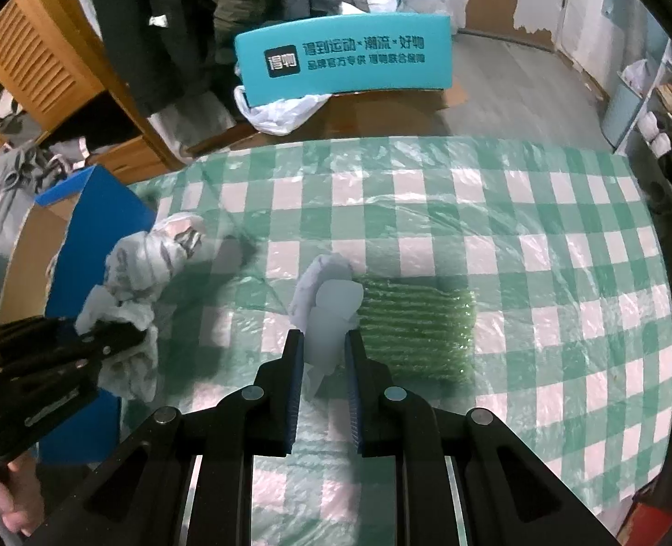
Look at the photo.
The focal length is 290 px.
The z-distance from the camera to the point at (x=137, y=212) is 26.9 cm.
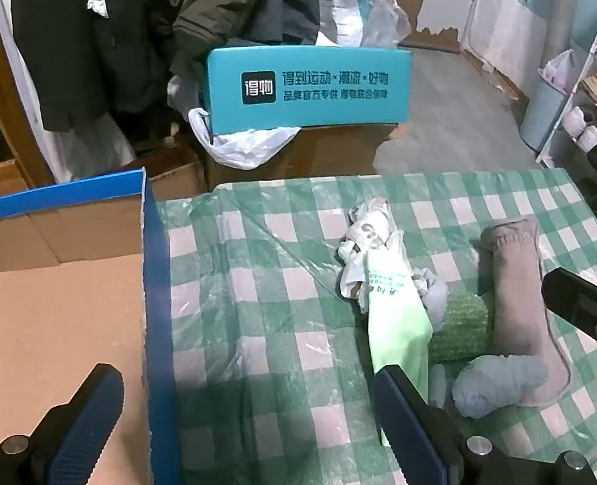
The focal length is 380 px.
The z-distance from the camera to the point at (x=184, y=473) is 24.4 cm.
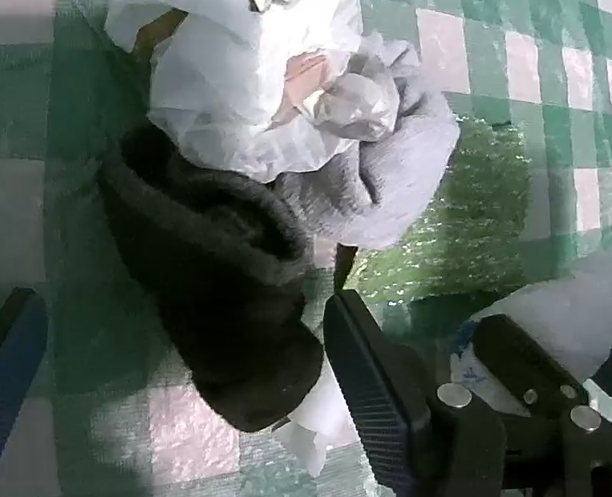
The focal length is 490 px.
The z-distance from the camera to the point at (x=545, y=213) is 24.0 cm.
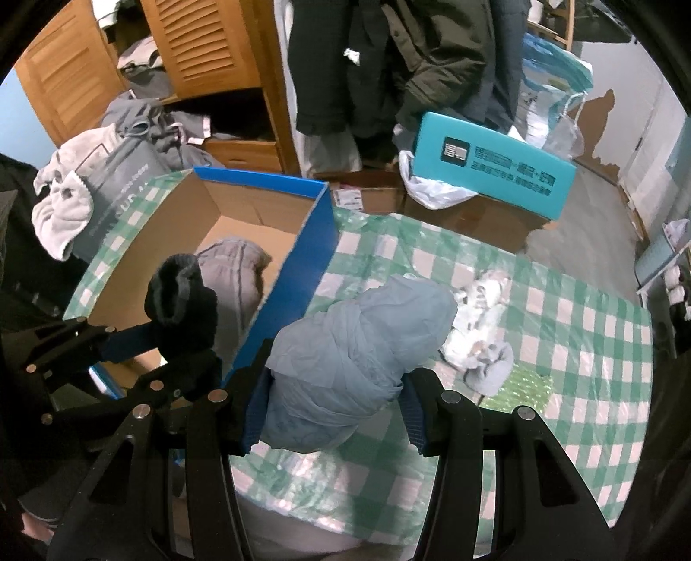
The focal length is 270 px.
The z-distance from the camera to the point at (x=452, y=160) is 43.9 cm.
